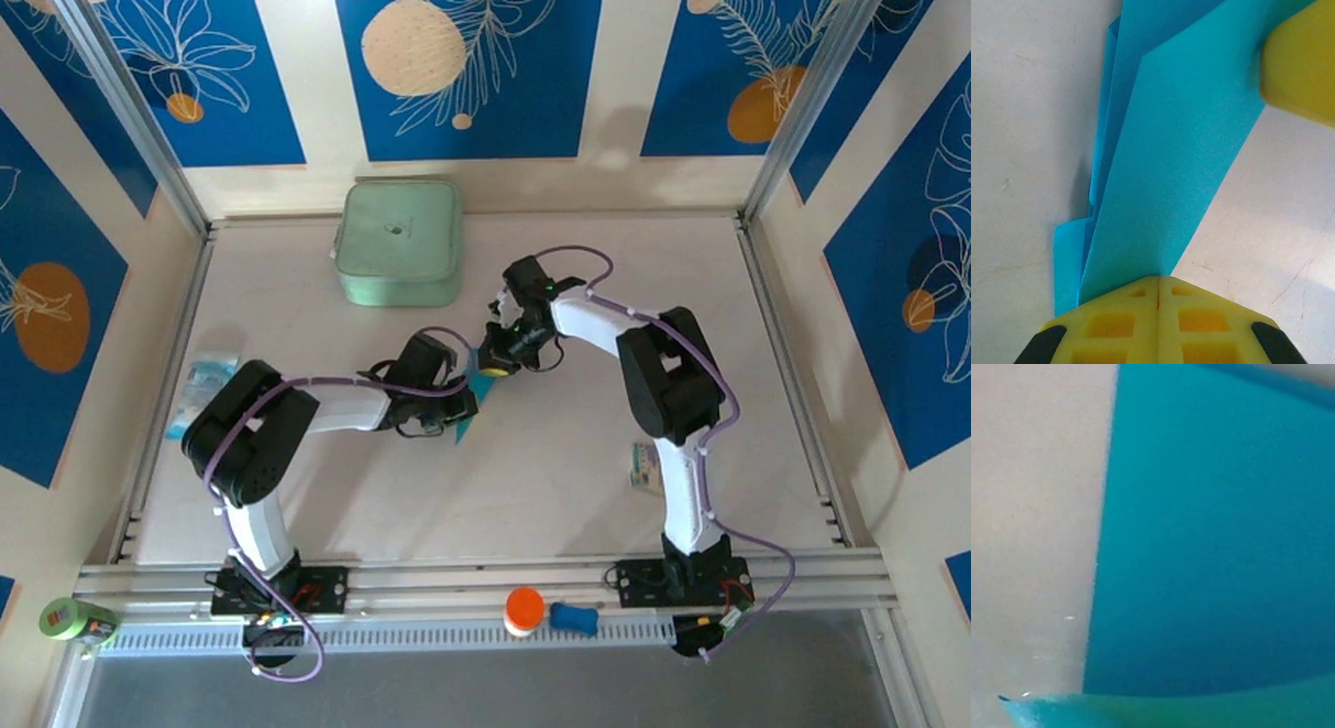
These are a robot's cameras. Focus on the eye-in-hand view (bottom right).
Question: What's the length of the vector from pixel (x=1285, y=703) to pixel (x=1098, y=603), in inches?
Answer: I'd say 2 inches.

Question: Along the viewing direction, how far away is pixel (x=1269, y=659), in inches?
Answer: I'd say 4 inches.

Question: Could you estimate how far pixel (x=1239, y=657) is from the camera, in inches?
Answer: I'd say 4 inches.

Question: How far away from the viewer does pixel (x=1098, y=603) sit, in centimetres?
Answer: It's roughly 12 centimetres from the lens.

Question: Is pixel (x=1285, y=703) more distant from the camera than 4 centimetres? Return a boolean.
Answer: true

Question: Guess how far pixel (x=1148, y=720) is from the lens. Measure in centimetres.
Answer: It's roughly 9 centimetres from the lens.

